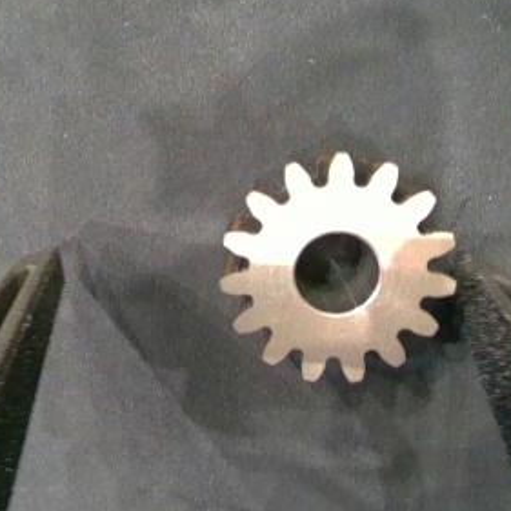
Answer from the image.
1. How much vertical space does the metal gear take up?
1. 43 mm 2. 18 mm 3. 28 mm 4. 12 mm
3.
